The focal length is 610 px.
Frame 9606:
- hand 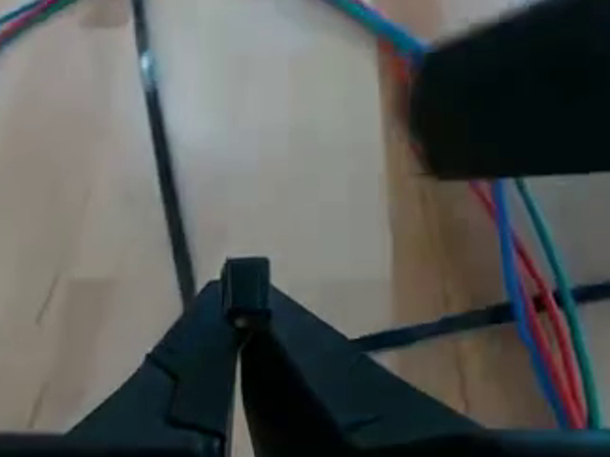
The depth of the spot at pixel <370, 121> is 21 centimetres.
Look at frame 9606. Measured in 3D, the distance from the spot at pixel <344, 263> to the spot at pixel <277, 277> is 2 centimetres.
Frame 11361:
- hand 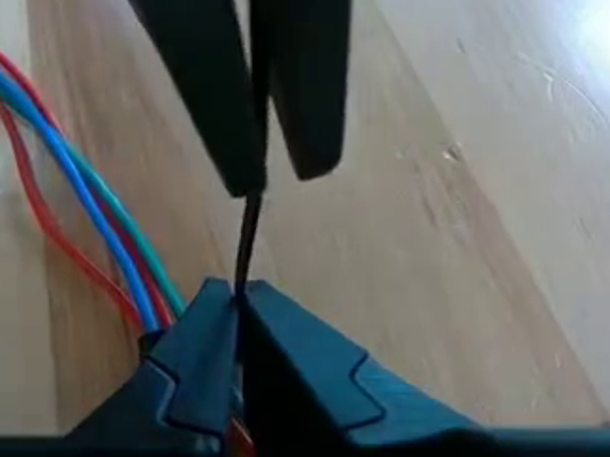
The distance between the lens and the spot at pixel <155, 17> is 6 centimetres.
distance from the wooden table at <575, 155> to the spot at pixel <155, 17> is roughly 11 centimetres
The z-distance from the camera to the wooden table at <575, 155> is 14 centimetres.
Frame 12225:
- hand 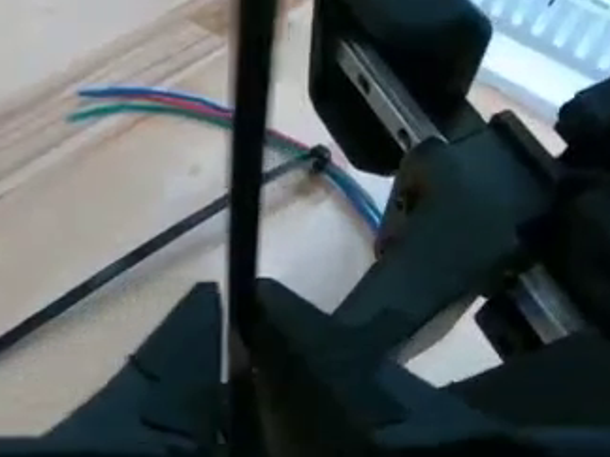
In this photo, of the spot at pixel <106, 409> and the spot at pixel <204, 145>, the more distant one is the spot at pixel <204, 145>.
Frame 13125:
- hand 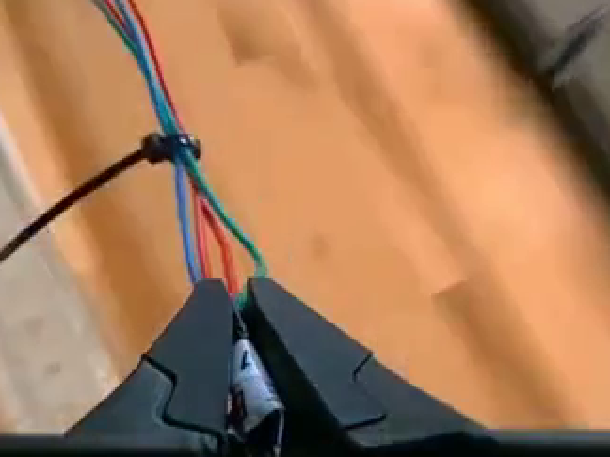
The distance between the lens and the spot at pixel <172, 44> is 41 centimetres.
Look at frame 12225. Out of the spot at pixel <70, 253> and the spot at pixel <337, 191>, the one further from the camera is the spot at pixel <337, 191>.
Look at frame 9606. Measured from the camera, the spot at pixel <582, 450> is 4 centimetres away.
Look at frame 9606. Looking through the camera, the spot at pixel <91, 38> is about 23 centimetres away.
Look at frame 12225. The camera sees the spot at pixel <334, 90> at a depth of 19 centimetres.
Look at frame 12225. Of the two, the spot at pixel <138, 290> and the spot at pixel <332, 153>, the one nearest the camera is the spot at pixel <138, 290>.
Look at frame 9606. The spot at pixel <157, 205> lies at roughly 19 centimetres from the camera.
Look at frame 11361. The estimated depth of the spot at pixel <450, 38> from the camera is 15 centimetres.
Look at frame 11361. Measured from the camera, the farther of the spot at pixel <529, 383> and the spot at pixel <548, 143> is the spot at pixel <548, 143>.
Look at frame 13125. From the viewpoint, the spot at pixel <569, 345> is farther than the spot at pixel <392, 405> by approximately 35 centimetres.
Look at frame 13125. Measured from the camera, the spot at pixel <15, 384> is 31 centimetres away.
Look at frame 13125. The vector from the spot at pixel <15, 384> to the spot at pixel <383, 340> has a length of 21 centimetres.
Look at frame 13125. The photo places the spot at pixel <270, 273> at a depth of 38 centimetres.
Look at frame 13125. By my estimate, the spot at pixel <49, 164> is 36 centimetres from the camera.
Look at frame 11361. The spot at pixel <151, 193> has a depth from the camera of 13 centimetres.
